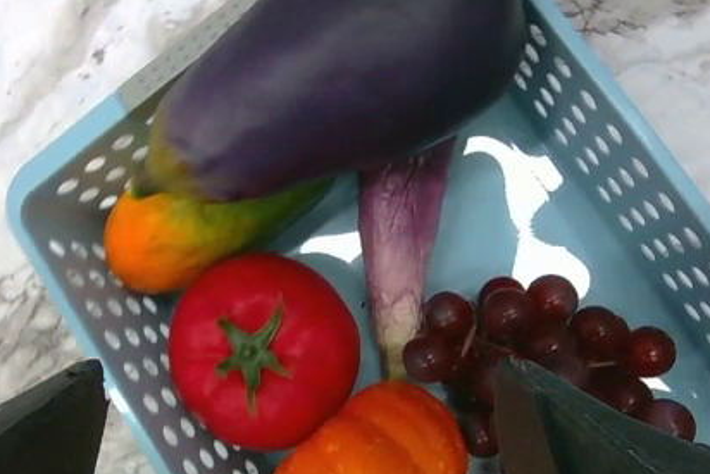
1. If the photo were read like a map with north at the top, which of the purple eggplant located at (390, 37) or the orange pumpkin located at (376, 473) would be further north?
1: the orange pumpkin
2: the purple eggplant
2
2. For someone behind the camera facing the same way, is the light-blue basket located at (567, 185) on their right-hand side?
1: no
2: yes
2
